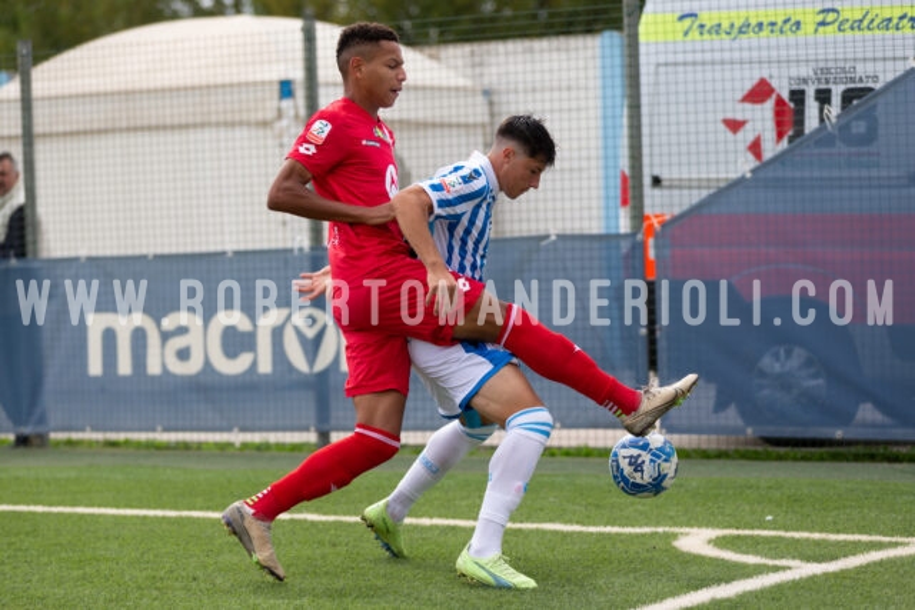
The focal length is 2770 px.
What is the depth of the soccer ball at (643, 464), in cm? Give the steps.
Endpoints: (609, 464), (678, 464)
Real size: about 29.0 cm
Size in the image = 678 - 609 = 69 px
Depth = focal length * real size / size in the image = 2770 * 29.0 / 69 = 1164.2 cm
